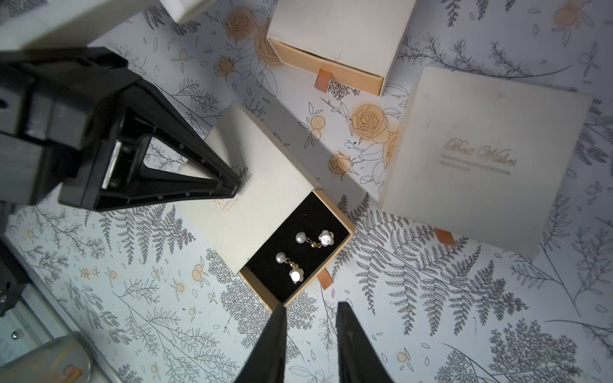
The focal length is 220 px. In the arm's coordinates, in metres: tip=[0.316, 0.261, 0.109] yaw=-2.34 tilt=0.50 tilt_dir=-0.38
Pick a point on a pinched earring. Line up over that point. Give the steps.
Pinched earring: pixel (297, 274)
Going straight down, the gripper lands at: (330, 263)
Offset right in the image ≈ -0.026 m
Offset up in the image ≈ -0.009 m
Image right, in the arm's axes = (cos(yaw), sin(yaw)) = (cos(-2.34), sin(-2.34)) = (-0.696, -0.718)
Image up, in the arm's axes = (-sin(yaw), cos(yaw)) = (0.718, -0.696)
Move = offset right · image right + offset up · image up = -0.026 · (-0.696, -0.718) + (-0.009) · (0.718, -0.696) = (0.012, 0.025) m
Goal = tip + move = (0.316, 0.261) + (0.012, 0.025) = (0.328, 0.286) m
Length of the move = √(0.012² + 0.025²) = 0.028 m
Lined up before the move (within 0.02 m)? 0.028 ≥ 0.02, so no
